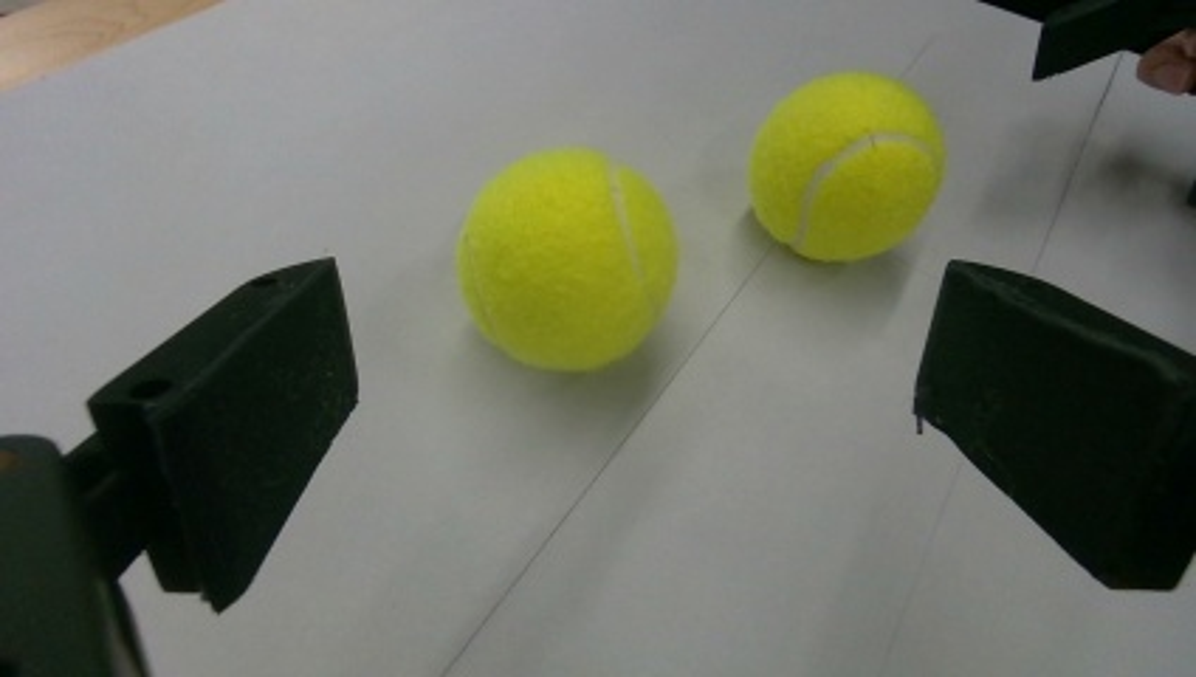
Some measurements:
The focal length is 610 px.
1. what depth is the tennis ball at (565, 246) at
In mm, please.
159
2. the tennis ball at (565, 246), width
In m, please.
0.062
